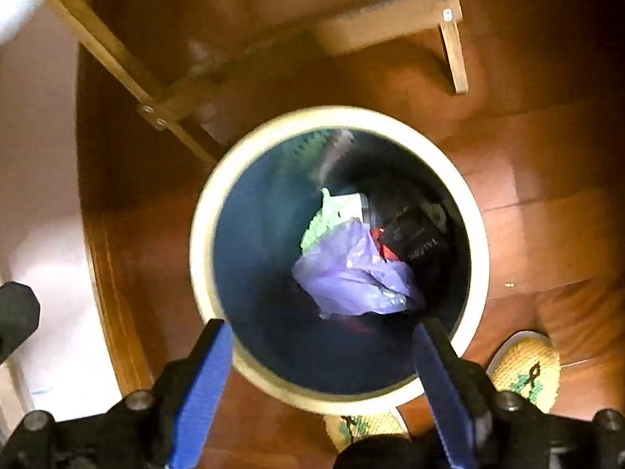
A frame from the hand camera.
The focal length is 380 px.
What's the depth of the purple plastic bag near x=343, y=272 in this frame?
Roughly 41.5 cm.
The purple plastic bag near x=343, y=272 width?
Roughly 9.5 cm.
